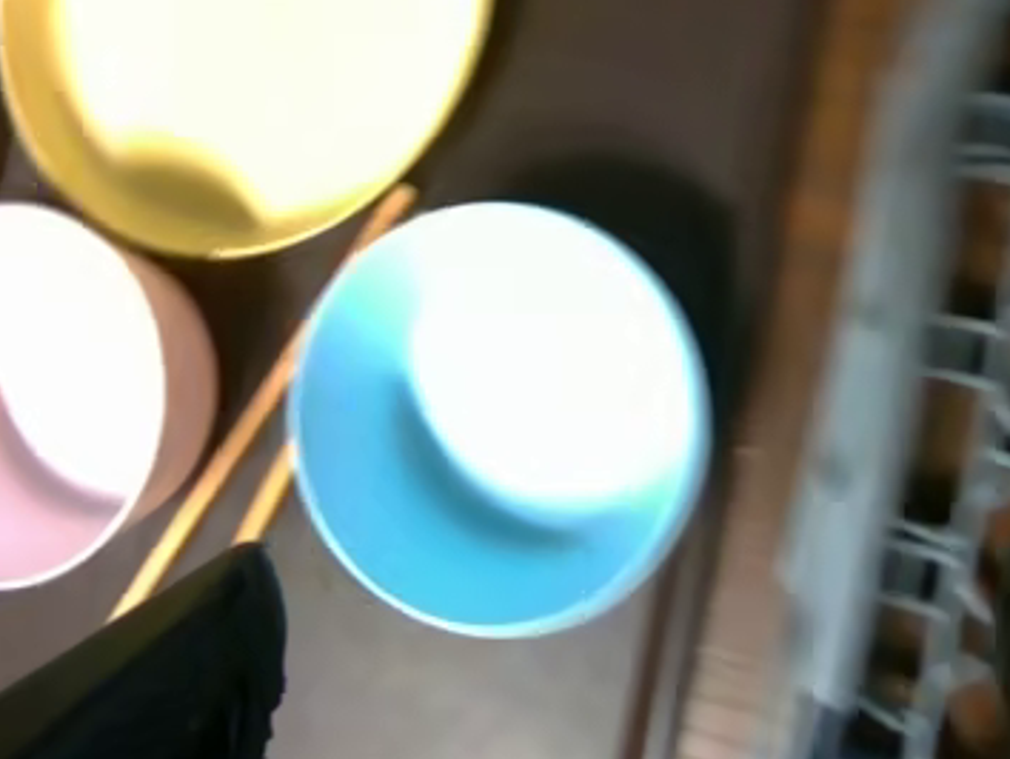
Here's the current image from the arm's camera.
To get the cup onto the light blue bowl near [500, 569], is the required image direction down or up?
down

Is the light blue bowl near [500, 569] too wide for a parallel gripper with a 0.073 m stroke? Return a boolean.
True

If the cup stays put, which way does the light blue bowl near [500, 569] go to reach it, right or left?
left

